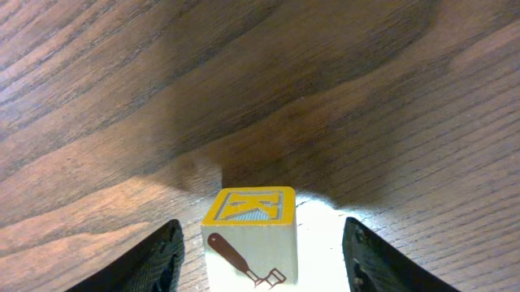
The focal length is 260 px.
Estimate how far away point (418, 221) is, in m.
0.105
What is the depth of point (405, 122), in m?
0.096
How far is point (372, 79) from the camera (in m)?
0.094
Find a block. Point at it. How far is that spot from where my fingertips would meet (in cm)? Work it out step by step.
Where the fingertips would meet: at (257, 241), depth: about 9.5 cm
Block: at (249, 219), depth: about 8.4 cm
Ahead = object depth - fingertip depth = 8.4 - 9.5 = -1.1 cm
Right of the fingertips: about -0.2 cm
Down from the fingertips: about -1.1 cm
Total distance = sqrt(ahead^2 + right^2 + down^2) = sqrt((-1.1)^2 + (-0.2)^2 + (-1.1)^2) = 1.6 cm
